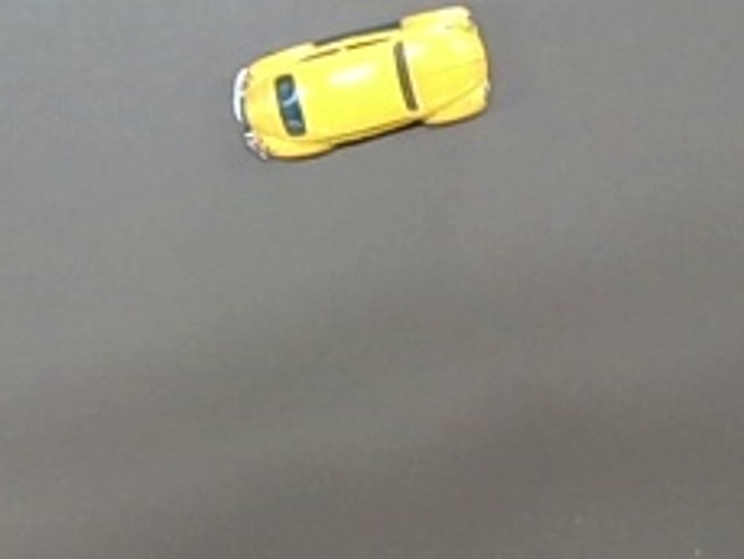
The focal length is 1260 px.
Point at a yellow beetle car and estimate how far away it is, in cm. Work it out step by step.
Pixel: (313, 99)
Opposite edges: (235, 115), (485, 56)
Apparent size = sqrt((485 - 235)^2 + (115 - 56)^2) = 257 px
True size ≈ 11.0 cm
Depth = focal length * true size / apparent size = 1260 * 11.0 / 257 = 53.9 cm
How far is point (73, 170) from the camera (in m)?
0.565
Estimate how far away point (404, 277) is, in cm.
57.8
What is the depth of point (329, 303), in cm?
58.0
